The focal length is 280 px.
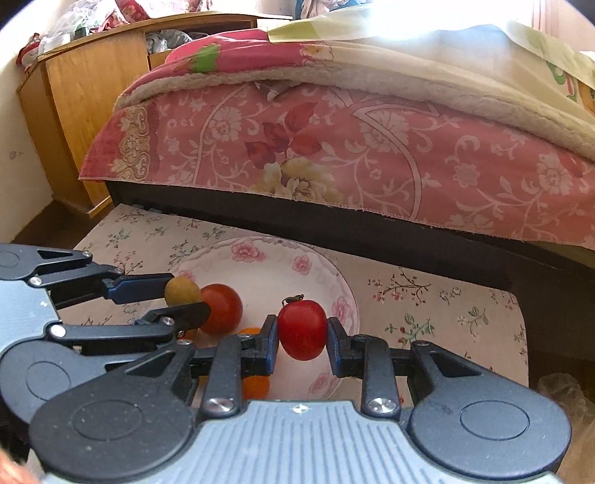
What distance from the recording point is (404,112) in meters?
0.194

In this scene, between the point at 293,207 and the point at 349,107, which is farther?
the point at 293,207

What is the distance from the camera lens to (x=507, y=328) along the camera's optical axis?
198 millimetres

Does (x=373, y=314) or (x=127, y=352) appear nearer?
(x=127, y=352)

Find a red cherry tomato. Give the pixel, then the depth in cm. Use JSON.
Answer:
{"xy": [302, 330], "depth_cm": 12.9}

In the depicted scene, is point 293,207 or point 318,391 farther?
point 293,207

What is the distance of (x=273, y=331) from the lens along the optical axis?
120 millimetres

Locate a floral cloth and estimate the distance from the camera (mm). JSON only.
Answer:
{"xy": [428, 298], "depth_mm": 236}

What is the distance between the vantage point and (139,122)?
30.2cm

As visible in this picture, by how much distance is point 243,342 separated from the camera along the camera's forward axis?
0.100 metres

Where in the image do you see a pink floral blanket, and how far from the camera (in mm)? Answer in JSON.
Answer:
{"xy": [335, 149], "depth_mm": 232}

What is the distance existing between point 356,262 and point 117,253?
0.299 metres

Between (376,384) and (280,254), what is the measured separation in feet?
0.654

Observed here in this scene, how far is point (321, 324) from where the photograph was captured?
132 mm

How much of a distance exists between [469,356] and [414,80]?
0.229m

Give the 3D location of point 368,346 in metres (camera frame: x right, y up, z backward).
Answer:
(0.024, -0.031, -0.092)

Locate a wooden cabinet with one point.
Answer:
(86, 82)

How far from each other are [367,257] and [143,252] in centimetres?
26.6

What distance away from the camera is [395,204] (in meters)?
0.232

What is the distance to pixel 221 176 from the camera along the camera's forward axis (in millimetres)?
291

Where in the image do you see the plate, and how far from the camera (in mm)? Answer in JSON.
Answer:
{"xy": [260, 268], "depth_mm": 261}

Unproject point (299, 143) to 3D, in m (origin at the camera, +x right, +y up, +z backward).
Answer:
(0.000, 0.107, -0.243)
